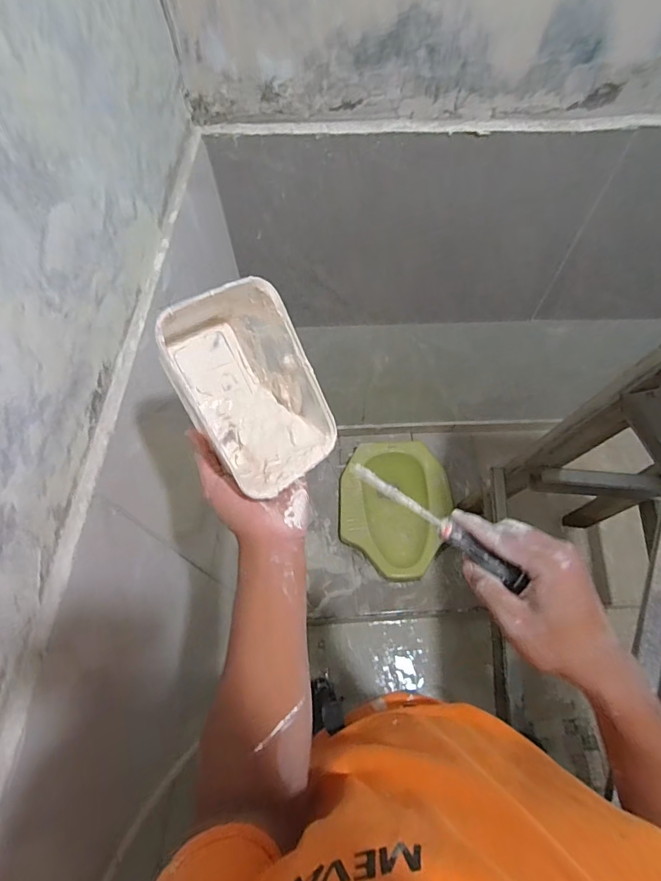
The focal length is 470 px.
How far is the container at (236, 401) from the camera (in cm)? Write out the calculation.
Edges: (203, 293), (289, 487)
Actual span parallel to the image plane ≈ 19.9 cm
Span in the image = √((289 - 203)² + (487 - 293)²) = 212 px
Depth = focal length × actual span / span in the image = 470 × 19.9 / 212 = 44.1 cm
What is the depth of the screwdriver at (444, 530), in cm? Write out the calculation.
Edges: (356, 463), (526, 588)
Actual span parallel to the image plane ≈ 17.8 cm
Span in the image = √((526 - 356)² + (588 - 463)²) = 211 px
Depth = focal length × actual span / span in the image = 470 × 17.8 / 211 = 39.6 cm
